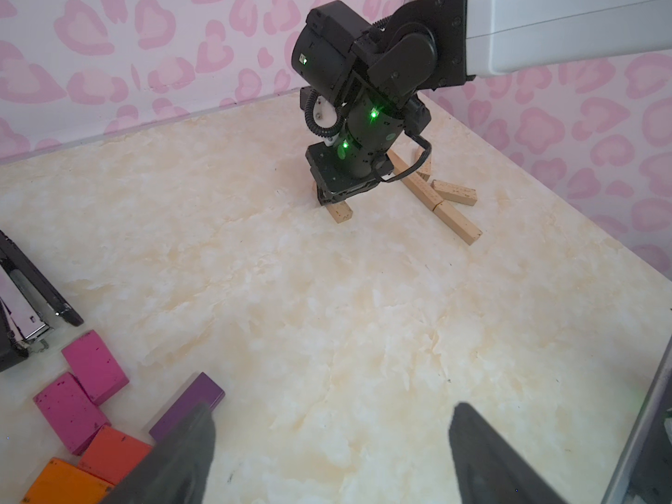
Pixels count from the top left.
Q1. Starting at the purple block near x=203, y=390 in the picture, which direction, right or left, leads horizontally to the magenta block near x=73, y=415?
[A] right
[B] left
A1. B

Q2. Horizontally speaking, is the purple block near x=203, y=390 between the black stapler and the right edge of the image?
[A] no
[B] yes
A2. B

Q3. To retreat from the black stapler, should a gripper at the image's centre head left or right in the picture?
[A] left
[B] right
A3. B

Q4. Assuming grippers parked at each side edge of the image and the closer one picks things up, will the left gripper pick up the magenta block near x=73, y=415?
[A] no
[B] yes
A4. B

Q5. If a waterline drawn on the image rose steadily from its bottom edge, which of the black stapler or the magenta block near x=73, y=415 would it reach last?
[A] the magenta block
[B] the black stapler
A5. B

